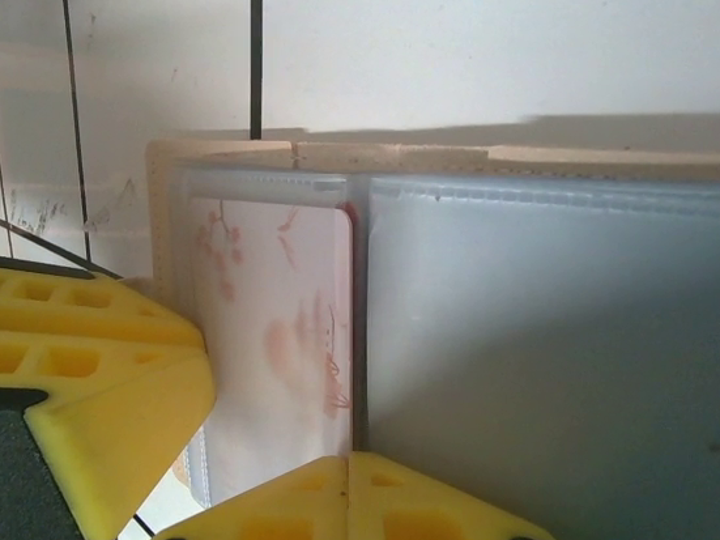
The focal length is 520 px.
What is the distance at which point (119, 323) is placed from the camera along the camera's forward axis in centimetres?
11.4

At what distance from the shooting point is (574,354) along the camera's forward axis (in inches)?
2.65

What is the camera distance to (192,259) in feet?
0.408

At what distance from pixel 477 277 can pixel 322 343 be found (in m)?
0.033

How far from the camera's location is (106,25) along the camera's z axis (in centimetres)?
15.0

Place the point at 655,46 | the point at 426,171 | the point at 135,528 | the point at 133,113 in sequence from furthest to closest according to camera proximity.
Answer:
the point at 135,528, the point at 133,113, the point at 426,171, the point at 655,46

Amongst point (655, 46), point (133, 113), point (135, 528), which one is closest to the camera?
point (655, 46)

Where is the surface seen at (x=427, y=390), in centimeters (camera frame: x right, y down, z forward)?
(1.1, 1.9, 8.2)

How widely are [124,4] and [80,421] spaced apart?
11.5 cm

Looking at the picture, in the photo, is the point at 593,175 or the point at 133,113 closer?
the point at 593,175

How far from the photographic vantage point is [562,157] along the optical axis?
7.2 cm

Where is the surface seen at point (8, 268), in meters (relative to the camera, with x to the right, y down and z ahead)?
(-0.086, 0.000, 0.122)

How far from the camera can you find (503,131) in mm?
77

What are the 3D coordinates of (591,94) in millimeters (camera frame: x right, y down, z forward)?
(30, -22, 68)

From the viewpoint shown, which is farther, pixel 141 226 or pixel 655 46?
pixel 141 226

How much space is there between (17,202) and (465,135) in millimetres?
233

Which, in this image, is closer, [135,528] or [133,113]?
[133,113]

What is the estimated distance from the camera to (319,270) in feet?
0.299

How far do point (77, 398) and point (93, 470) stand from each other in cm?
1.4

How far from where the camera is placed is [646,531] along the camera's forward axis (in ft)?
0.214

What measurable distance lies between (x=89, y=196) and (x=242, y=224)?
101 millimetres

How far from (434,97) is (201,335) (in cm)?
7.7

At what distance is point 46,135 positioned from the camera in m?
0.196
